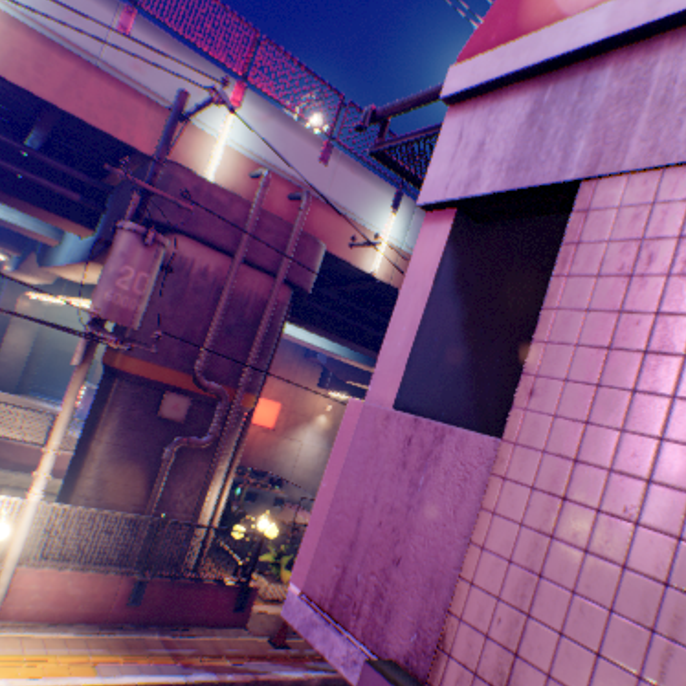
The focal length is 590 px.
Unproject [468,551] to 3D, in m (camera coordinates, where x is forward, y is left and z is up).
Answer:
(2.17, -0.49, -0.81)

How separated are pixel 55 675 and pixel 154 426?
5.21 m

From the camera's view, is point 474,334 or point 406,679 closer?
point 406,679

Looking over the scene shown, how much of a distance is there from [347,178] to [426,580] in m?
14.9

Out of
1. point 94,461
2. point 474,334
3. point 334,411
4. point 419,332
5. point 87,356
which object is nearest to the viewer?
point 419,332

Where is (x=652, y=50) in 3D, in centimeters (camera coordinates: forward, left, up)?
(228, -122, 114)

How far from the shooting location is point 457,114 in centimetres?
322

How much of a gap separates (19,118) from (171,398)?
24.2 ft

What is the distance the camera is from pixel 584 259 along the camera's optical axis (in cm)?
221

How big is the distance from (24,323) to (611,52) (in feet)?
139

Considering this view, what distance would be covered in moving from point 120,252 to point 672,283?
31.2 ft

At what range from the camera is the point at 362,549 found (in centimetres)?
274

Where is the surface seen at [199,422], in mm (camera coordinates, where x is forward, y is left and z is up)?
(13881, 3217, -1900)

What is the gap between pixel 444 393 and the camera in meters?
3.14

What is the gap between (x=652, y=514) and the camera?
1660mm

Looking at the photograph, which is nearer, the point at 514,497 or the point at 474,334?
the point at 514,497

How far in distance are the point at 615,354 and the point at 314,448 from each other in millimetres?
34342

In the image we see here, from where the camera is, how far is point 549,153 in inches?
100

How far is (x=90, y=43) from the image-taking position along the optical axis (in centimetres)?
1297

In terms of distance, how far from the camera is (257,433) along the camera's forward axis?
3359 centimetres

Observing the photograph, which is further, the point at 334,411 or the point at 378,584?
the point at 334,411

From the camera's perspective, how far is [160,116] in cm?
1375

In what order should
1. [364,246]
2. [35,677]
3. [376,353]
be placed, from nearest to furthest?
[35,677]
[364,246]
[376,353]
